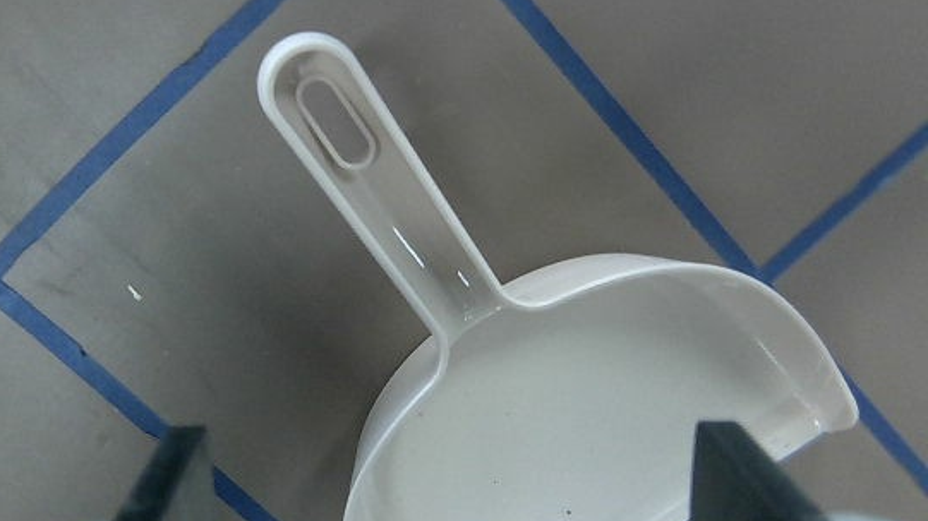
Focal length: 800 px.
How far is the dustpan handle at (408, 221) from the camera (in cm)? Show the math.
Physical size ≈ 14.4 cm
Opposite edges: (279, 43), (479, 319)
Apparent size = √((479 − 279)² + (319 − 43)²) = 341 px
Depth = focal length × physical size / apparent size = 800 × 14.4 / 341 = 33.8 cm
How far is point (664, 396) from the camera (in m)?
0.36
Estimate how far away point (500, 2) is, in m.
0.33
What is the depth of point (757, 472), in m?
0.12
